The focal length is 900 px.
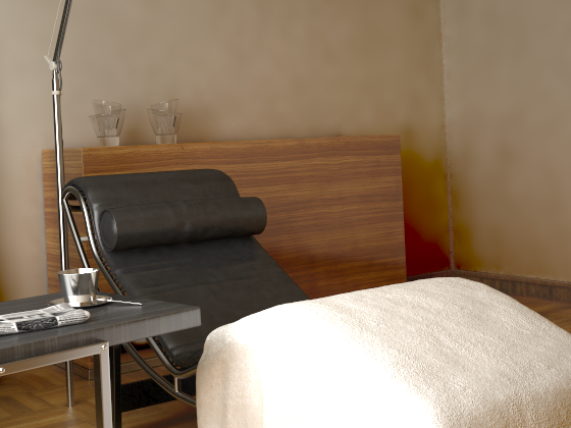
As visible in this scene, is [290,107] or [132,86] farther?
[290,107]

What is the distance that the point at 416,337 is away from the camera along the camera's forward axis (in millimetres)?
1937

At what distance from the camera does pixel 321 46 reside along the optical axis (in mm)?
4680

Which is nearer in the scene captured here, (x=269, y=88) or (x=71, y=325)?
(x=71, y=325)

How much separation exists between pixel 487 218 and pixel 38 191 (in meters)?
2.51

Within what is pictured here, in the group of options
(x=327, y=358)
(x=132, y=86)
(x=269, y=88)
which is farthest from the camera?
(x=269, y=88)

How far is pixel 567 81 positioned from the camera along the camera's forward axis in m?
4.55

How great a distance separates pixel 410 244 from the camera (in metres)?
5.10

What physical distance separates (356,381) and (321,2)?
320cm

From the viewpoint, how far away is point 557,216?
15.4 ft

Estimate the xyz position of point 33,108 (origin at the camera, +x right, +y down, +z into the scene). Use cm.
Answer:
(-107, -45, 378)

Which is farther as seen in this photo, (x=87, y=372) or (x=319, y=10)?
(x=319, y=10)

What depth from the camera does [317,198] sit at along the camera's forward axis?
414 centimetres

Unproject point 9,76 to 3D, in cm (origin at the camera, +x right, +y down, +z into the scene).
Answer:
(-115, -57, 372)

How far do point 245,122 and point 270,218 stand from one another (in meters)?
0.65

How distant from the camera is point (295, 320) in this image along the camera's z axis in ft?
6.52

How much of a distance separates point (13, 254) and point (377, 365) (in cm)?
235

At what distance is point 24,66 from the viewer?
12.3 ft

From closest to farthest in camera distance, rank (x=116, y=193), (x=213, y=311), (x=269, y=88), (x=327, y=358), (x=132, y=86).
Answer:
(x=327, y=358) < (x=213, y=311) < (x=116, y=193) < (x=132, y=86) < (x=269, y=88)

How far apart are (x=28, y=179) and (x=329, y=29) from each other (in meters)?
1.81

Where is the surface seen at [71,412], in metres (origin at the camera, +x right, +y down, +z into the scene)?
(-0.72, 0.67, 3.11)

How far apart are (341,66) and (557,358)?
301 cm

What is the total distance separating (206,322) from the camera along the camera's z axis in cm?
264
